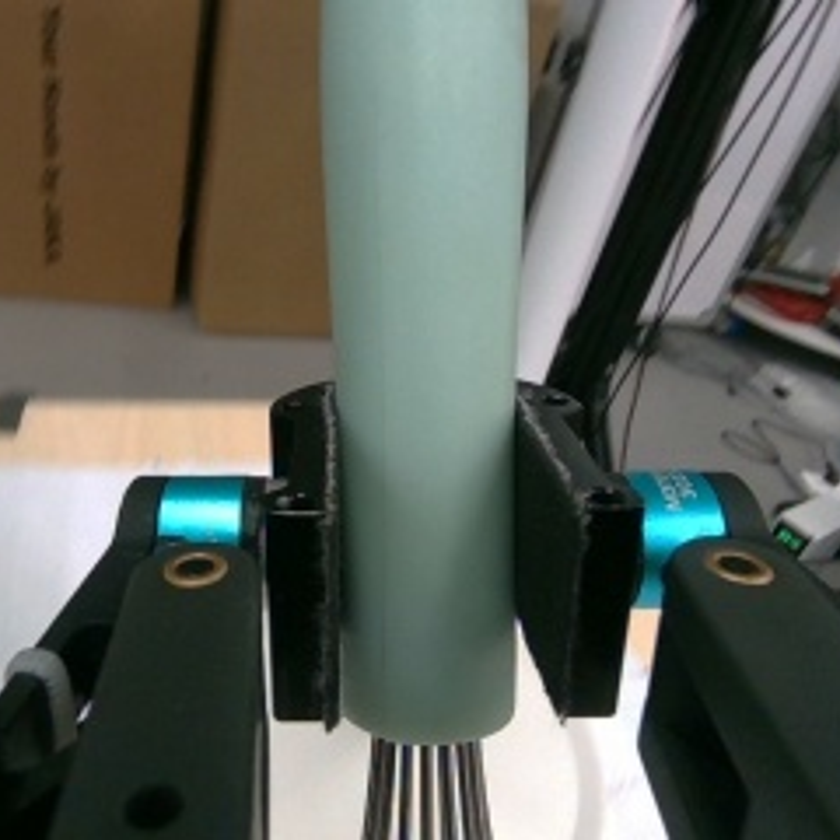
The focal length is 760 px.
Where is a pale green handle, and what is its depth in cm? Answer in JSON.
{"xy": [425, 57], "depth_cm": 8.1}
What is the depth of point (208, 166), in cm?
171.0
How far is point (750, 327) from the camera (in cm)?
276.9
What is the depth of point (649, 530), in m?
0.08
